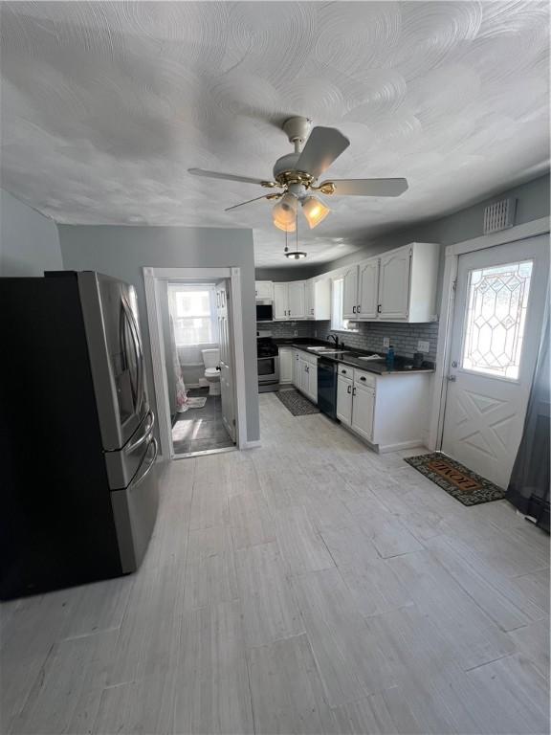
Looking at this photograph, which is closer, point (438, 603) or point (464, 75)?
point (464, 75)

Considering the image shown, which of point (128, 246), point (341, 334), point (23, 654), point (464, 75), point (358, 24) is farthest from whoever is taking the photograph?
point (341, 334)

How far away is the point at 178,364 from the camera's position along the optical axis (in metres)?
4.90

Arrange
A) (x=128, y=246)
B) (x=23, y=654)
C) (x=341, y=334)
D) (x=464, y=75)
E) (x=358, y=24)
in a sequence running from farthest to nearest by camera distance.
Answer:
(x=341, y=334), (x=128, y=246), (x=23, y=654), (x=464, y=75), (x=358, y=24)

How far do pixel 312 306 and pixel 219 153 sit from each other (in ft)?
12.8

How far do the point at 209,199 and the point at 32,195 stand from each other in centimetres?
127

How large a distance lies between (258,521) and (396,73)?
2627 mm

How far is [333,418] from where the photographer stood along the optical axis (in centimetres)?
406

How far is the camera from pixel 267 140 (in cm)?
148

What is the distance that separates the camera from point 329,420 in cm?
409

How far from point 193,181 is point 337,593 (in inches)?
106

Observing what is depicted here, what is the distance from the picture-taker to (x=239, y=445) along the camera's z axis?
3.29 m

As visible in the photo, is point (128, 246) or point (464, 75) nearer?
point (464, 75)

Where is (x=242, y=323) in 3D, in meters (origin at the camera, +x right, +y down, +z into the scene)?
(-0.36, -0.47, 3.05)

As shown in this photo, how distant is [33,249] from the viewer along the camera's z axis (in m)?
2.31

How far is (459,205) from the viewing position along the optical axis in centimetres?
250

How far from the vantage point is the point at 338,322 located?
16.8 feet

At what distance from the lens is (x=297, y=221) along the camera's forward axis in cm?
295

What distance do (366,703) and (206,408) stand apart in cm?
400

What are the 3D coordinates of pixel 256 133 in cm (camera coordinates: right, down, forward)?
(-9, -118, 142)

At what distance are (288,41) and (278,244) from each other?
2.92 metres

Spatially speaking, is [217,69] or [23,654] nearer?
[217,69]

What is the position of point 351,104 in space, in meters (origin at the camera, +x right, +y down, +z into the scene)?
(0.34, -1.17, 1.25)
